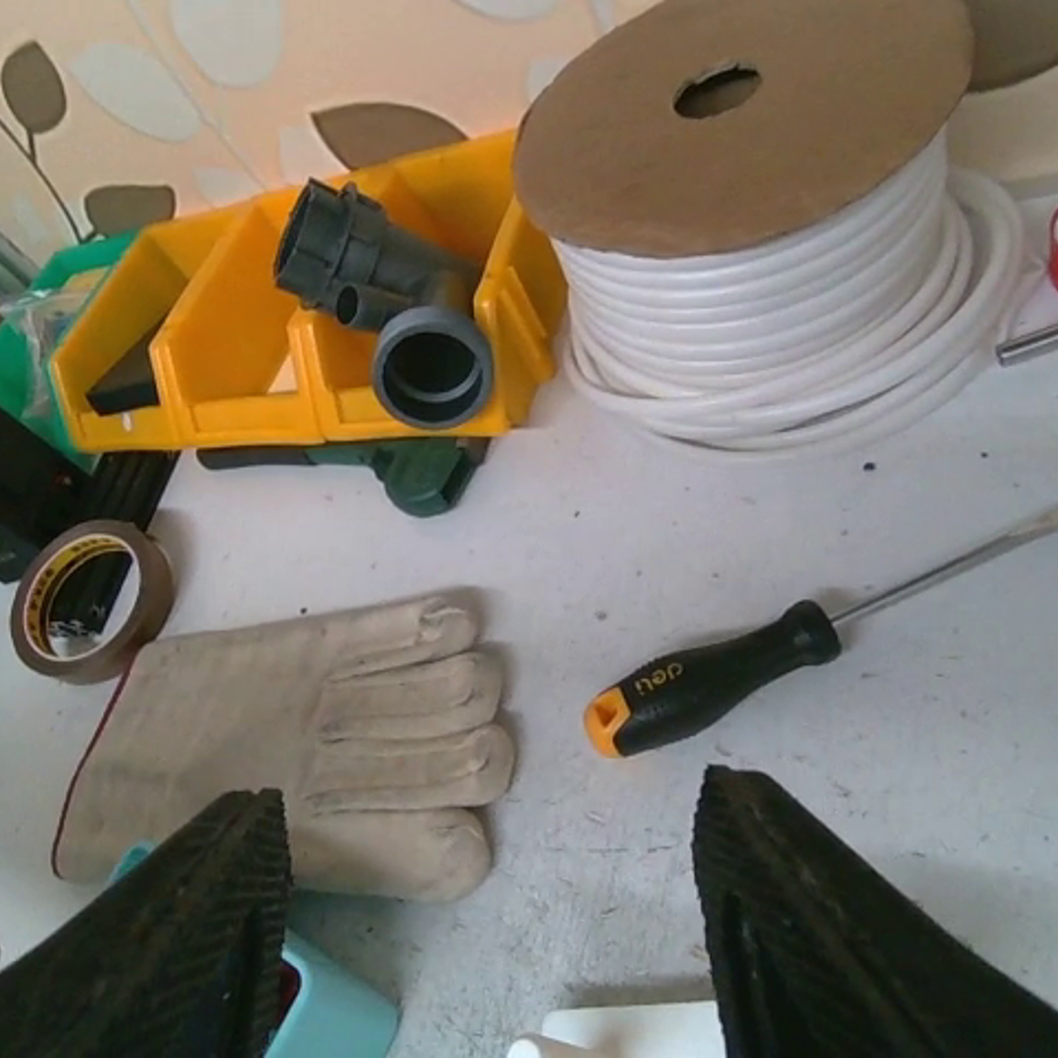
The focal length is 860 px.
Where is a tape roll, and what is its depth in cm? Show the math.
Position in the image: (84, 541)
Edge pixels: (30, 666), (148, 541)
Span in the image = sqrt((148 - 30)**2 + (666 - 541)**2) = 172 px
Physical span ~ 9.8 cm
Depth = focal length * physical span / span in the image = 860 * 9.8 / 172 = 49.0 cm
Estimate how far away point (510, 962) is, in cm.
31.1
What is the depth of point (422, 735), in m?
0.360
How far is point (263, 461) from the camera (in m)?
0.541
